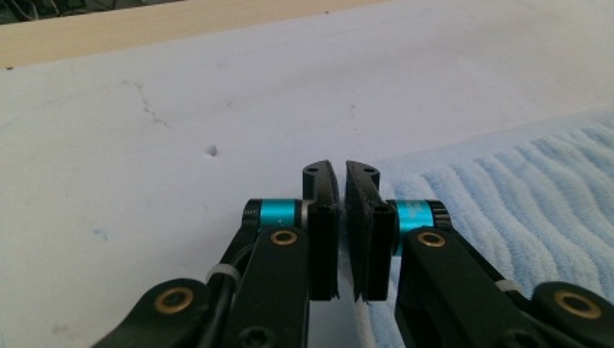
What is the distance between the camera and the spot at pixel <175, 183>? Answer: around 14.7 centimeters
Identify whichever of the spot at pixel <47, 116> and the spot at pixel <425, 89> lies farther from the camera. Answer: the spot at pixel <425, 89>
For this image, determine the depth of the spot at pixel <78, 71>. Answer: around 17.6 centimeters
